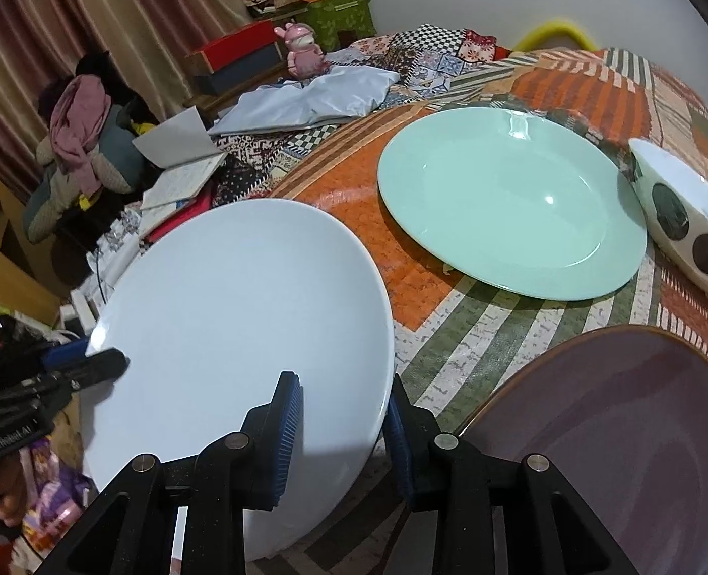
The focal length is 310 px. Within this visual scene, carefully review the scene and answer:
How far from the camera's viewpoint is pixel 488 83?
29.7cm

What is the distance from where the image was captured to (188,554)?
3.5 cm

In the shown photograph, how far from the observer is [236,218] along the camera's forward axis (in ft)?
0.54

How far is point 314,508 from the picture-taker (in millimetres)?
87

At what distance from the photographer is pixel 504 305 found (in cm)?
13.4

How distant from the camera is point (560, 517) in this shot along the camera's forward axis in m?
0.05

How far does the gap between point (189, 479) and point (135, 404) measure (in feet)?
0.37

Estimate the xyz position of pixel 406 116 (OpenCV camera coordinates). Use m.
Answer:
(0.047, -0.148, 0.238)

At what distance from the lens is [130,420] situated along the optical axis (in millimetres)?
128

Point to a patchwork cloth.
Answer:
(569, 93)

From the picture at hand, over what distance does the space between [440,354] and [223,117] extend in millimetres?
809

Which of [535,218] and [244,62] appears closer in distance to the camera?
[535,218]

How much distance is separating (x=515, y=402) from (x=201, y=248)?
0.17 meters

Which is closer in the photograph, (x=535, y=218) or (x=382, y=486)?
(x=382, y=486)

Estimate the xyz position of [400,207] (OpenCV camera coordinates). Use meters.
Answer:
(0.026, -0.044, 0.166)

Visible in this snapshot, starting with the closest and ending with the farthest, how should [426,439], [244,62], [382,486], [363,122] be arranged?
[426,439], [382,486], [363,122], [244,62]

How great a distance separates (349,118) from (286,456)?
57.6 cm

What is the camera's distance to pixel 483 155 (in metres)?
0.20
